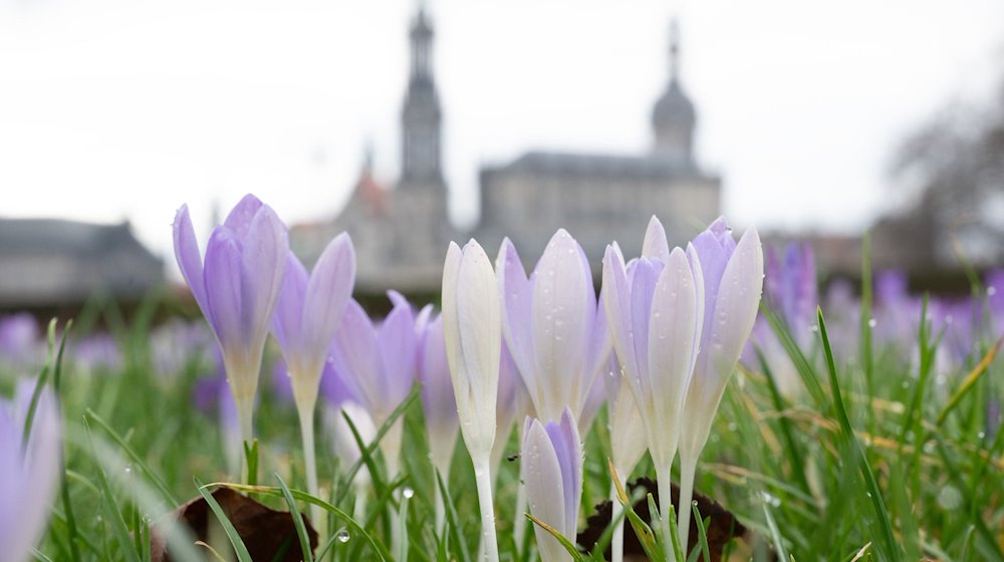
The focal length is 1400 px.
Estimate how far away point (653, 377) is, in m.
0.368
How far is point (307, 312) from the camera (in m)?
0.369
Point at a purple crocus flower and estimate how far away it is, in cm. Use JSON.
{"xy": [716, 338], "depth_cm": 36.8}
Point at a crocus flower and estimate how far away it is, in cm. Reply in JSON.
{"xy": [658, 337], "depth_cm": 36.8}
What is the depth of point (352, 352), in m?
0.370
